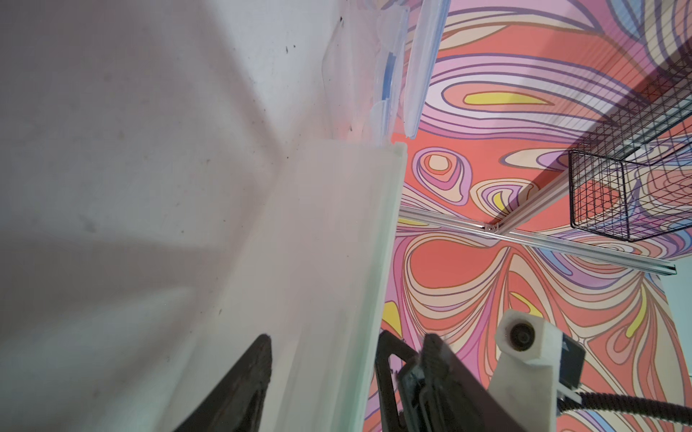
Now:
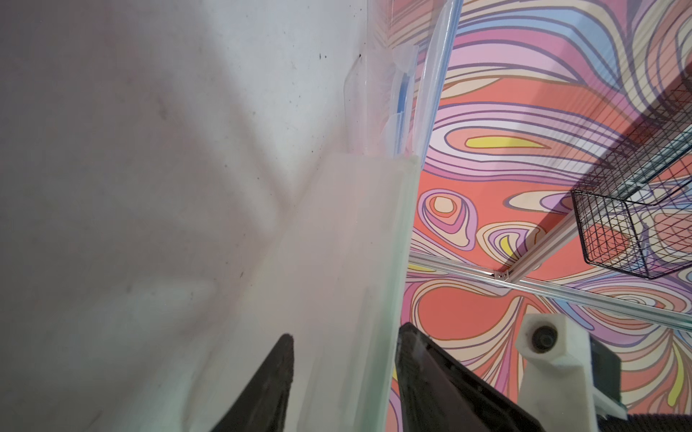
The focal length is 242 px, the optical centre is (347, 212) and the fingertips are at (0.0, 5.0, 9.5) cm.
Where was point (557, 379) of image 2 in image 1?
[528, 372]
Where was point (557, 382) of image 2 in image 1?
[528, 375]
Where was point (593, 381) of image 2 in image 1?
[559, 377]
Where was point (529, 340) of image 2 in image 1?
[507, 335]
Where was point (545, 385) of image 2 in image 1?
[516, 374]
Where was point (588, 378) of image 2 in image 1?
[555, 375]
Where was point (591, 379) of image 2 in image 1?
[558, 376]
